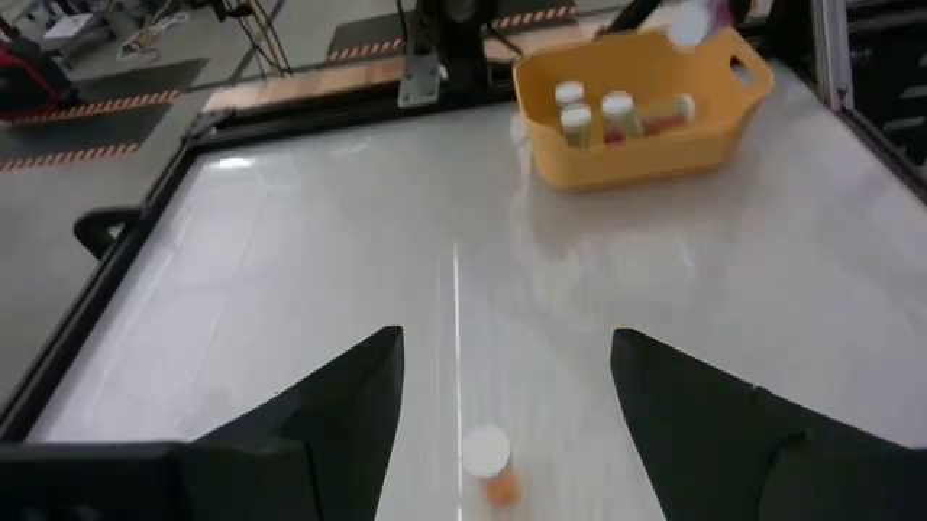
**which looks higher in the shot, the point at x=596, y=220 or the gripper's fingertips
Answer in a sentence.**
In the shot, the point at x=596, y=220 appears higher than the gripper's fingertips.

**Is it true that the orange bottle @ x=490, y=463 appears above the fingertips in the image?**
No.

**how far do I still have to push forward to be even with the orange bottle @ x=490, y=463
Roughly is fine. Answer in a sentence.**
Depth-wise, along the approach, the orange bottle @ x=490, y=463 lies in front of the fingers by 0.09 metres.

